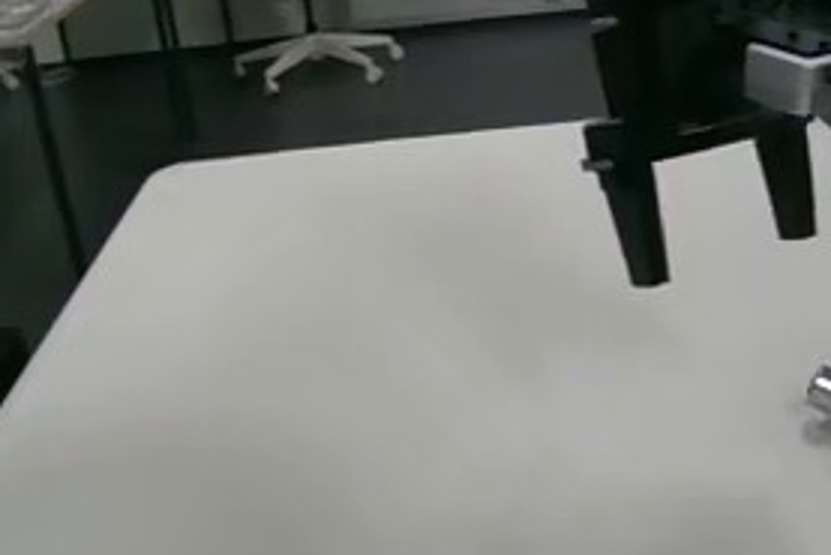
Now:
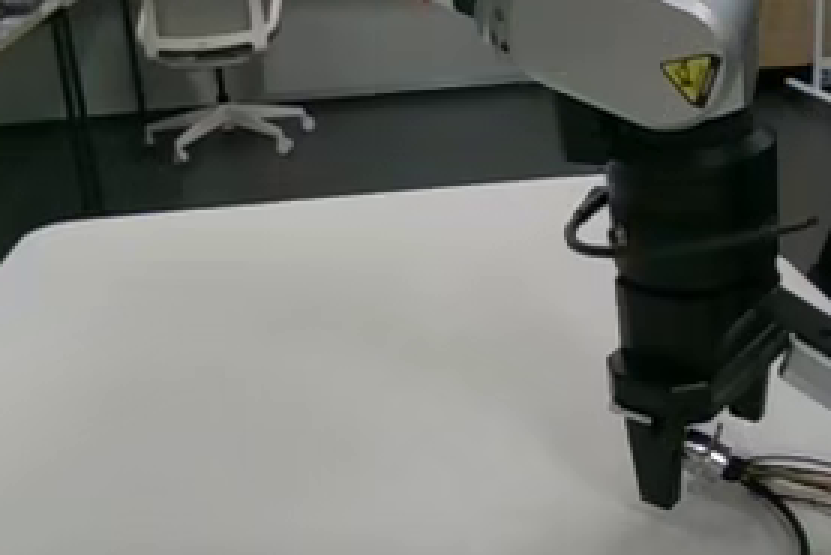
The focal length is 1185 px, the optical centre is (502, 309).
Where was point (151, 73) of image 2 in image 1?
[240, 3]
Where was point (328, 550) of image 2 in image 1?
[478, 485]
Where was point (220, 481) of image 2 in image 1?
[367, 418]
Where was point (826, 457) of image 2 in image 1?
out of view
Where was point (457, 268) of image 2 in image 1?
[576, 206]
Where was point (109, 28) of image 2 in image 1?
out of view
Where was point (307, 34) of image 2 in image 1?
out of view
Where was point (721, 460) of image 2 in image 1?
out of view
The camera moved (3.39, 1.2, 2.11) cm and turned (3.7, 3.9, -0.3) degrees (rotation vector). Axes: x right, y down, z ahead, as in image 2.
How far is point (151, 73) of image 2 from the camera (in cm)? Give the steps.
Same point in image 1: (240, 3)
Lens distortion: small
Without the rotation = (240, 3) rotated by (-3.7, -3.9, 0.3) degrees = (160, 77)
Disparity in x = 160 - 151 = 9 px, too small to triangulate
Depth ≈ 466.2 cm
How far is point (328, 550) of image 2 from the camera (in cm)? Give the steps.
Same point in image 1: (478, 485)
Lens distortion: small
Without the rotation = (478, 485) rotated by (-3.7, -3.9, 0.3) degrees = (395, 565)
Disparity in x = 395 - 328 = 67 px
Pixels from centre = 395 - 502 = -107 px
Depth = (focal length * move right - pixels from centre * move ahead) / disparity = (1185 * 3.39 - (-107) * 2.11) / 67 = (4017.15 - (-225.77)) / 67 = 4242.92 / 67 = 63.3 cm
